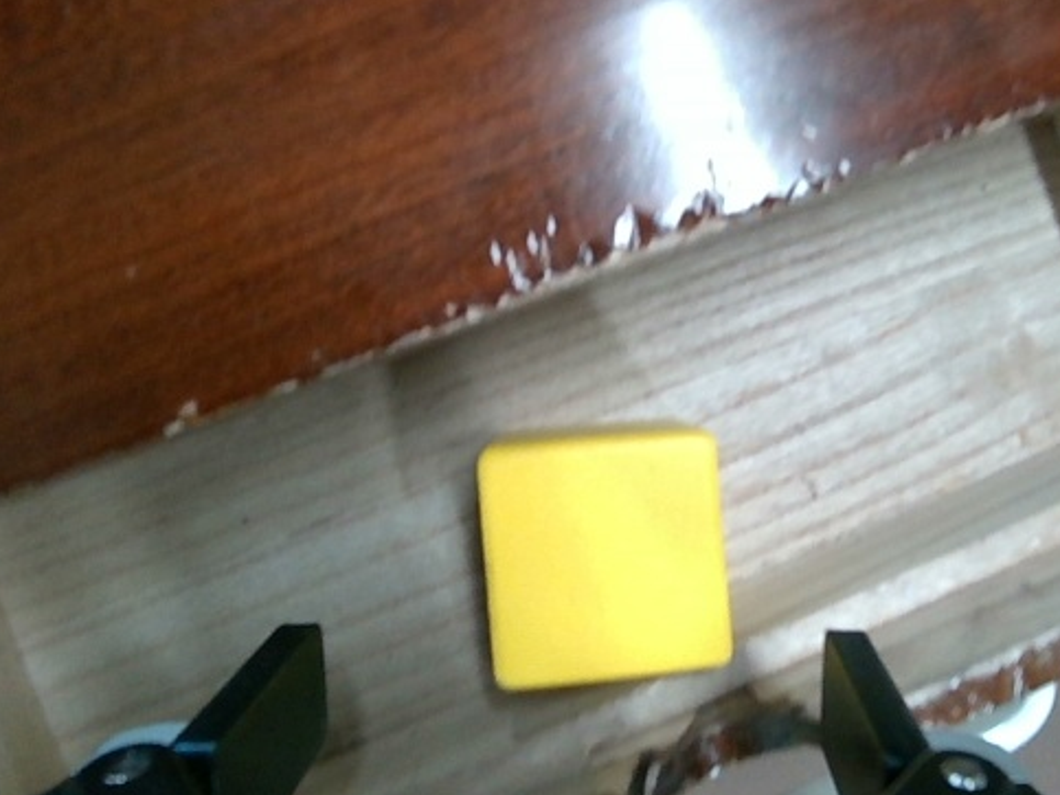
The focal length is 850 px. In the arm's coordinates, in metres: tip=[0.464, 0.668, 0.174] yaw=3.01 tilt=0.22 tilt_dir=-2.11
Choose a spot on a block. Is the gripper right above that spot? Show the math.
Block: at (600, 554)
Where the gripper would land: (580, 636)
Offset right in the image ~ 0.004 m
Offset up in the image ~ 0.017 m
Image right, in the arm's axes = (cos(yaw), sin(yaw)) = (cos(3.01), sin(3.01)) = (-0.991, 0.131)
Image up, in the arm's axes = (-sin(yaw), cos(yaw)) = (-0.131, -0.991)
Move = offset right * image right + offset up * image up = 0.004 * (-0.991, 0.131) + 0.017 * (-0.131, -0.991) = (-0.006, -0.016) m
Goal = tip + move = (0.464, 0.668) + (-0.006, -0.016) = (0.458, 0.652) m
Length of the move = sqrt((-0.006)**2 + (-0.016)**2) = 0.017 m
Lined up (within 0.02 m)? 0.017 < 0.02, so yes
